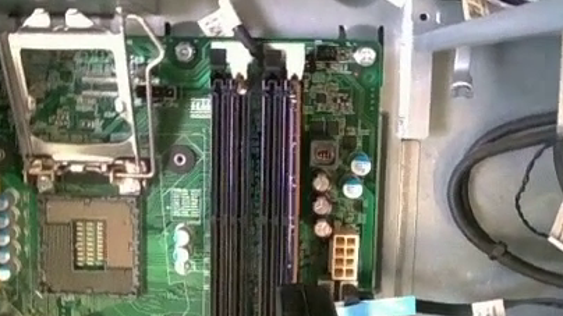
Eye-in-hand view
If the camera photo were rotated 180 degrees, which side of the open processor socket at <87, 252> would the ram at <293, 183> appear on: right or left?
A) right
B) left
B
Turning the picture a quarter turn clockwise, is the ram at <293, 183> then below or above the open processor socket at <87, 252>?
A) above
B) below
B
